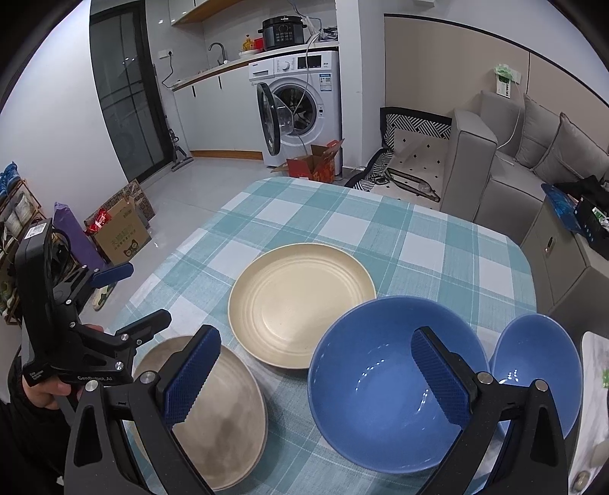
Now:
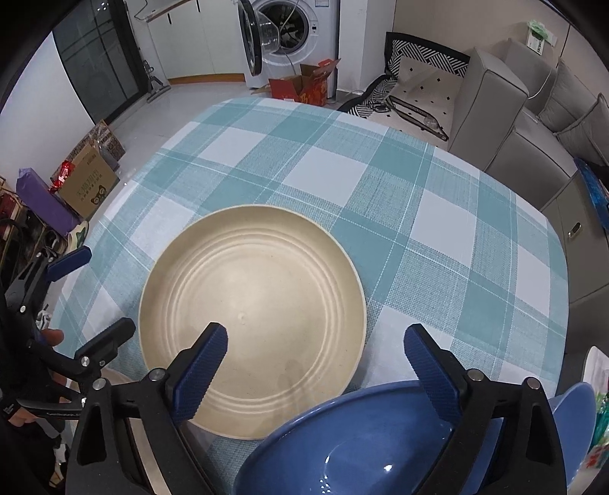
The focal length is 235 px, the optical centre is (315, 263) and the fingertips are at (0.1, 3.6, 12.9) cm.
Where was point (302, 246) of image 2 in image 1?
[336, 265]
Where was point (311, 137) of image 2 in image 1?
[333, 206]
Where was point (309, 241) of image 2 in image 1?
[340, 262]
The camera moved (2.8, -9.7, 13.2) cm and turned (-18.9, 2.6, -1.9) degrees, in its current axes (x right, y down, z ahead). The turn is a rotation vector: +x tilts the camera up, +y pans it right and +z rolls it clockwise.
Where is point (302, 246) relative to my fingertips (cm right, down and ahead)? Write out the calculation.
Same point in image 1: (336, 265)
Lens distortion: small
With the camera's turn undone = (336, 265) rotated by (18.9, -2.6, 1.9) degrees = (327, 185)
Shift in y = 185 - 246 = -61 px
Pixels from centre = 185 - 263 = -78 px
Depth = (focal length · move down - pixels from centre · move ahead) / shift = (235 · (-9.7) - (-78) · 13.2) / (-61) = (-2279.5 - (-1029.6)) / (-61) = -1249.9 / (-61) = 20.5 cm
Right of the camera = (x - centre x) · depth / focal length = (302 - 315) · 20.5 / 235 = -1.1 cm
Down from the camera = (y - centre y) · depth / focal length = (246 - 263) · 20.5 / 235 = -1.5 cm
Offset = (right, down, depth) - fingertips = (-1.1, -1.5, 20.5) - (0.1, 3.6, 12.9) = (-1.2, -5.1, 7.6) cm
Would closing now pinch that exact spot? no
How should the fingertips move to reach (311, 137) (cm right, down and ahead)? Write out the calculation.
Same point in image 1: (333, 206)
Lens distortion: too large to triangulate
Depth by eye ≈ 28.4 cm
Right of the camera ≈ -0.5 cm
Down from the camera ≈ -17.0 cm
Offset = (right, down, depth) - fingertips = (-0.5, -17.0, 28.4) - (0.1, 3.6, 12.9) = (-0.6, -20.6, 15.5) cm
Would closing now pinch that exact spot? no
